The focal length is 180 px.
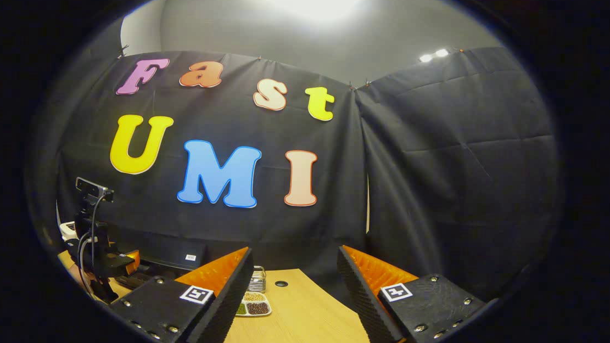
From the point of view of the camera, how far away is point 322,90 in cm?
104.6

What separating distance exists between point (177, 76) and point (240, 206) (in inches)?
35.52

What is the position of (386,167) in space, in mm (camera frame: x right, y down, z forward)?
(426, -28, 856)

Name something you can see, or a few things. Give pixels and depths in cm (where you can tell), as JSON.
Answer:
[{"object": "glass jar", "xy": [256, 279]}, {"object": "oven", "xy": [172, 254], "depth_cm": 34.6}]

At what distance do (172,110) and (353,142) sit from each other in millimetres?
996

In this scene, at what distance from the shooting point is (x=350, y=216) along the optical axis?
865mm

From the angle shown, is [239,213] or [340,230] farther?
[340,230]

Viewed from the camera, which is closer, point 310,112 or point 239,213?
point 239,213

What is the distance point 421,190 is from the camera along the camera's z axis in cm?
66.6

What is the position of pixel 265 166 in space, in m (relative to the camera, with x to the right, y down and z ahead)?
(-0.175, -0.025, 0.767)

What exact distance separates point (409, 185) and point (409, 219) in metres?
0.18

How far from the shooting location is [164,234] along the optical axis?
0.54 meters

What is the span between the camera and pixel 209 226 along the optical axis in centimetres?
62.3

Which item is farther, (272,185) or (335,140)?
(335,140)

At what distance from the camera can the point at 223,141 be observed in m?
0.71

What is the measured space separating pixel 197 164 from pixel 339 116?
84.7 cm

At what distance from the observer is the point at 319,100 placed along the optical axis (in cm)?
100.2

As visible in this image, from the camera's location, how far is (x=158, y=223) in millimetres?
539
